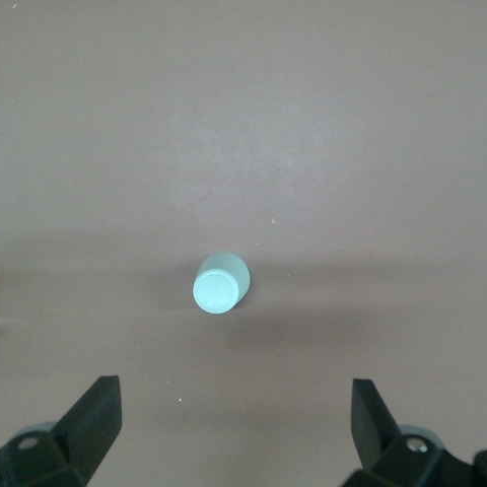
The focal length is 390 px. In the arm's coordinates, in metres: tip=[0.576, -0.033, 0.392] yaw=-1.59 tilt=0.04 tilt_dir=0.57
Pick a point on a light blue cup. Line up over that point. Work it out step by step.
Light blue cup: pixel (221, 283)
Where the gripper would land: (262, 264)
Error right in the image ≈ -0.047 m
Error up in the image ≈ -0.012 m
Image right, in the arm's axes = (cos(yaw), sin(yaw)) = (cos(-1.59), sin(-1.59)) = (-0.019, -1.000)
Image up, in the arm's axes = (-sin(yaw), cos(yaw)) = (1.000, -0.019)
Move = error right × image right + error up × image up = -0.047 × (-0.019, -1.000) + (-0.012) × (1.000, -0.019) = (-0.011, 0.047) m
Target = tip + move = (0.576, -0.033) + (-0.011, 0.047) = (0.565, 0.014) m
Distance to move = √((-0.011)² + 0.047²) = 0.048 m
Already lined up (within 0.02 m)? 0.048 ≥ 0.02, so no
